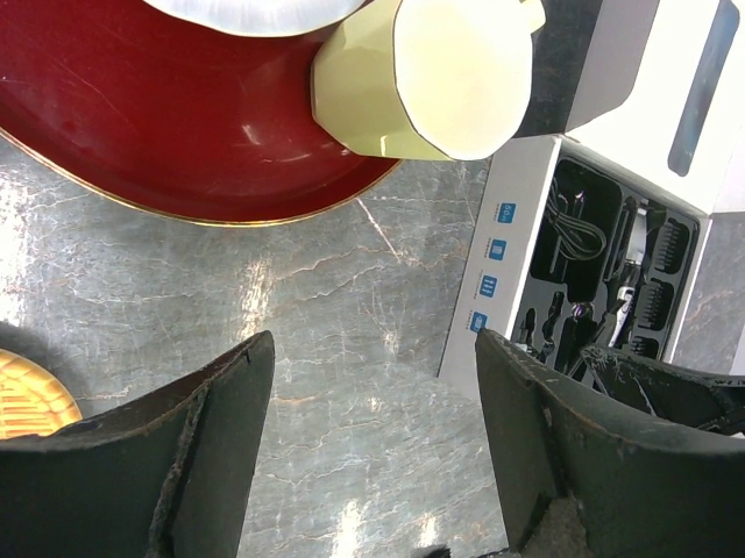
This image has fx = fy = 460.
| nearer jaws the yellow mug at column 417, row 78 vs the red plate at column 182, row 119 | yellow mug |
